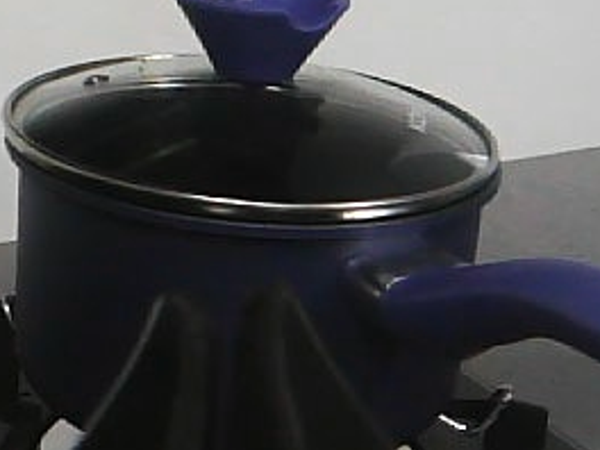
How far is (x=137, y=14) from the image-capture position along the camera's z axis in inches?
25.02

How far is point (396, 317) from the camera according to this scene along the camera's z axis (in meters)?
0.26

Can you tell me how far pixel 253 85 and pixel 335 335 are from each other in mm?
103

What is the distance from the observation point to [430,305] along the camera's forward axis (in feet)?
0.82

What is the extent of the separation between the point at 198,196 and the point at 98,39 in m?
0.39

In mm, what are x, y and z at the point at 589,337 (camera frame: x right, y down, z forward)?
(52, 19, 211)

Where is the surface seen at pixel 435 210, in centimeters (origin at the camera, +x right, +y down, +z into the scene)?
(3.4, -0.4, 28.6)

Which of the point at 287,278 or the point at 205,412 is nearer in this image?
the point at 205,412

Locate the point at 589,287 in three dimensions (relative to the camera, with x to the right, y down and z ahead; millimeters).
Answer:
(54, 11, 218)

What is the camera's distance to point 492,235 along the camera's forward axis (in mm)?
721

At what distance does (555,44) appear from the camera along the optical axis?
2.772ft

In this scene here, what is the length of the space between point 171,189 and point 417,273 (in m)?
0.06

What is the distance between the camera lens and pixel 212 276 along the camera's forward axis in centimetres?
26.9

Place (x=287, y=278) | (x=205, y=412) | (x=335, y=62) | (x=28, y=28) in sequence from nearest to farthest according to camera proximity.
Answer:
(x=205, y=412) → (x=287, y=278) → (x=28, y=28) → (x=335, y=62)

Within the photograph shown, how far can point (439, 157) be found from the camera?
31.6cm

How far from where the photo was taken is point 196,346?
9.9cm

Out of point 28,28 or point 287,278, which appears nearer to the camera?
point 287,278

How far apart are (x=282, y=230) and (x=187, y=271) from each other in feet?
0.08

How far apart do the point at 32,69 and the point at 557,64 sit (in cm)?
42.3

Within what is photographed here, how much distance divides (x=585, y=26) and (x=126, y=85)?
1.945ft

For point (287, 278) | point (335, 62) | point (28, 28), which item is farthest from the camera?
point (335, 62)

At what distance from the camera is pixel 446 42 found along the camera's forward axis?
782 millimetres
